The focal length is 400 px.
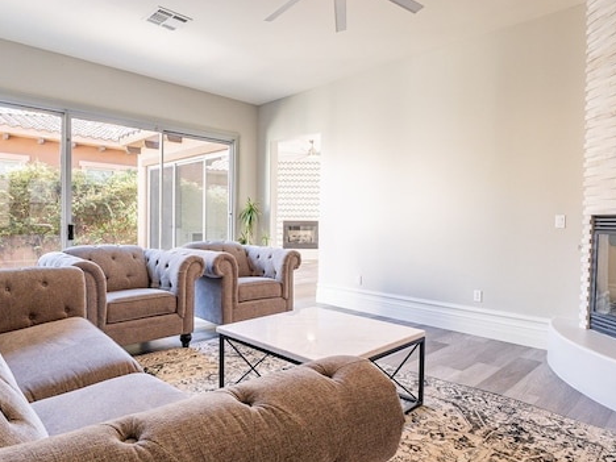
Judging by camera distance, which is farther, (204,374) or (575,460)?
(204,374)

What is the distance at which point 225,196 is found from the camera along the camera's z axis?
613 cm

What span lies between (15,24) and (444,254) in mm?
4710

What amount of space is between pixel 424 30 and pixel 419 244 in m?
2.14

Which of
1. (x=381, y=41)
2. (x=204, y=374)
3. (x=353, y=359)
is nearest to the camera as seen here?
(x=353, y=359)

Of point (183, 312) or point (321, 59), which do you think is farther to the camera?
point (321, 59)

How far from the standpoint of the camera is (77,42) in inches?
154

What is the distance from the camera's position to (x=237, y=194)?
614cm

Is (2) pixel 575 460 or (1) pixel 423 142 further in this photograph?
(1) pixel 423 142

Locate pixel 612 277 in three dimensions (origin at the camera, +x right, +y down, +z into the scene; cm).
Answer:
(224, 34, 320)

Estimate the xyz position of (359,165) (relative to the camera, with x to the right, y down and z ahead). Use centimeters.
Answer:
(63, -82, 511)

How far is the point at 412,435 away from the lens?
84.0 inches

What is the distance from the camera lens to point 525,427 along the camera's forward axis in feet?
7.48

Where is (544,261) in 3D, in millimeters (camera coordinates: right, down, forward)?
(2069, 267, 3767)

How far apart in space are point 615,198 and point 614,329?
934 millimetres

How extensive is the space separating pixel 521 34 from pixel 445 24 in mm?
689

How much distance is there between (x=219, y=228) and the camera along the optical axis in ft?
20.0

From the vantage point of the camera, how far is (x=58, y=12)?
3325 millimetres

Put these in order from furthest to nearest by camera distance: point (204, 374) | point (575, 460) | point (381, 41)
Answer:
point (381, 41), point (204, 374), point (575, 460)

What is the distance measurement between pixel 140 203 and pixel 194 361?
9.08 ft

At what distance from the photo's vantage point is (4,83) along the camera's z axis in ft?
12.4

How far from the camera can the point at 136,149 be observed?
502 centimetres

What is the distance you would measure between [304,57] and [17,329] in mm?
3775
